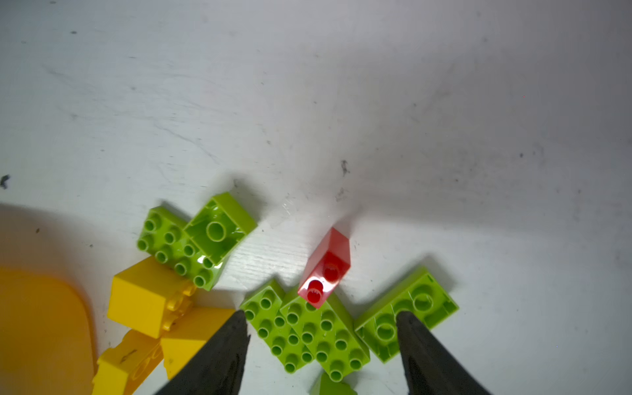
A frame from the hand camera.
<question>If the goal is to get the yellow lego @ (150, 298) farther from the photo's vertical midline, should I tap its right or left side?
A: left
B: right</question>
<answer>B</answer>
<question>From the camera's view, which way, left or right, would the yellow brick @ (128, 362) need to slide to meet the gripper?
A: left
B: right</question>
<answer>B</answer>
